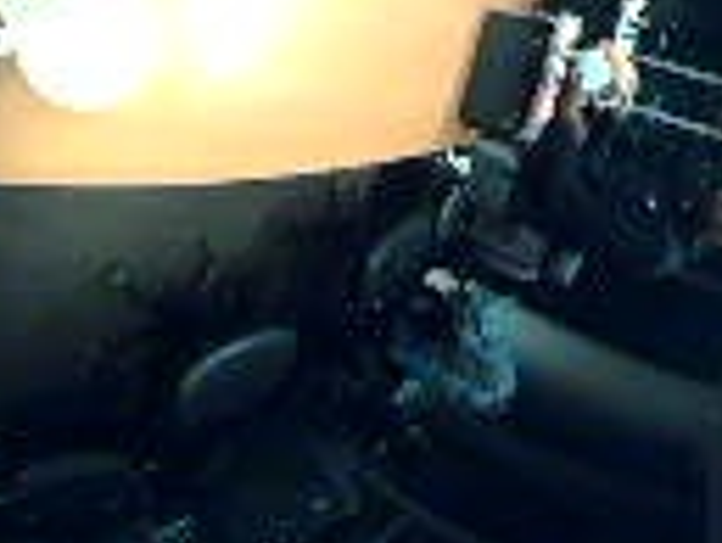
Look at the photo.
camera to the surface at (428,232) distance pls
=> 90.0 in
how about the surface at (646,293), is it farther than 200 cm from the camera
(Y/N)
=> Y
